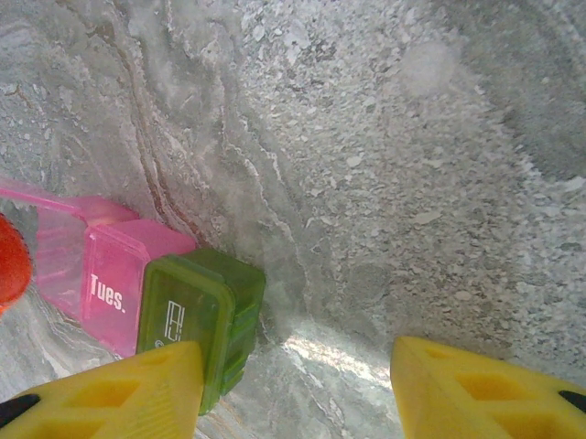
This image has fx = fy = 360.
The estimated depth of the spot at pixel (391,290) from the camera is 9.3 cm.
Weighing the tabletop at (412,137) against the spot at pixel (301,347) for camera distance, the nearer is the tabletop at (412,137).
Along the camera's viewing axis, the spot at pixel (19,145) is 16.4 cm out.
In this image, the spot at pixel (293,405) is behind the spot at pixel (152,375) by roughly 4.2 cm.
